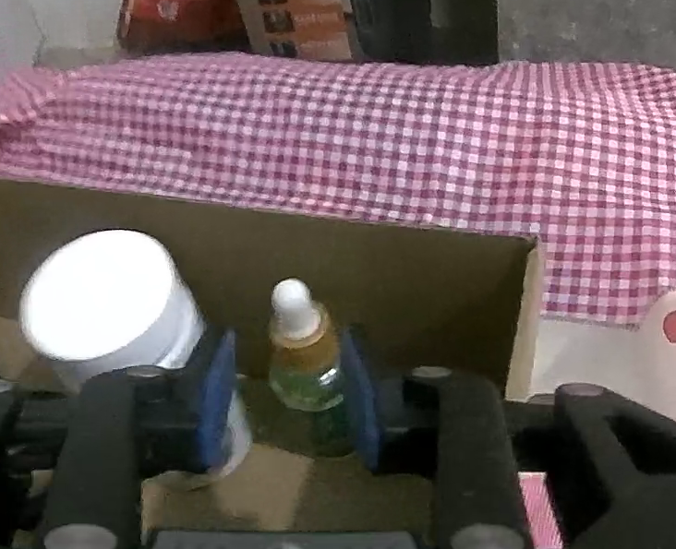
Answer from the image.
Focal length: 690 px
> Tell me how far into the scene the brown cardboard box near <368, 262> sits, measured from the camera. Report lengths in cm. Digits only.
21.2
> What's the as-the-crow-flies distance from the brown cardboard box near <368, 262> to the white-lidded plastic jar near <114, 313> in cm? Digits only.
7.9
> Say whether the white-lidded plastic jar near <114, 313> is located less than 29 cm from the camera that shot this. True or false?
true
> camera to the spot at <396, 216> distance pls
Report lengths in cm. Digits only.
34.7
> Is it the spot at <417, 249> or the spot at <535, 420> that's farther from the camera?
spot at <417, 249>
> For this image, determine the depth of the spot at <255, 66>. Report lengths in cm. Digits only.
40.8
> How far from the camera would you say the spot at <377, 3> is in cm? Digits only.
104.5
